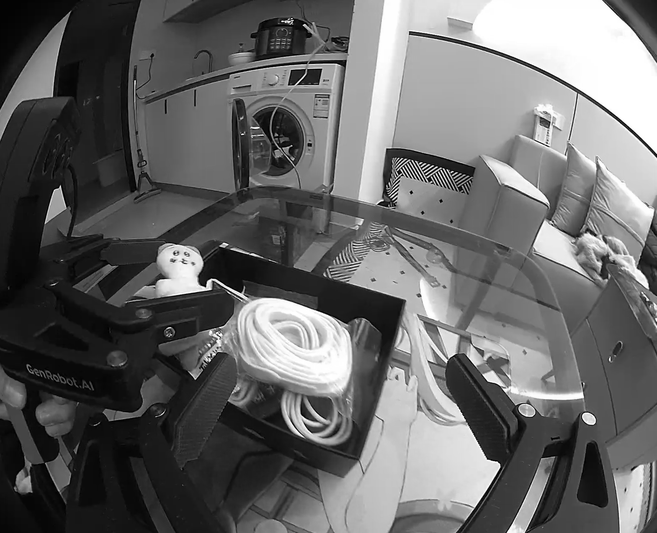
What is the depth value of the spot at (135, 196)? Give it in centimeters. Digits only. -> 171.0
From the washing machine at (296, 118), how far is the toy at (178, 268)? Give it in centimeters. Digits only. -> 106.4
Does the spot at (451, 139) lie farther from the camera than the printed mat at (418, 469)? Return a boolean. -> true
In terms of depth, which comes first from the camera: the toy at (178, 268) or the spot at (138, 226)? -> toy at (178, 268)
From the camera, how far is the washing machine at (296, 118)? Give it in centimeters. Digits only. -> 99.1
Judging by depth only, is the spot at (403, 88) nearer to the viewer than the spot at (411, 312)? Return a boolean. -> false
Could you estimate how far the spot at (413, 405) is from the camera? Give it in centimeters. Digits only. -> 18.2
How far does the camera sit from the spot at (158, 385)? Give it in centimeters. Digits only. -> 17.7
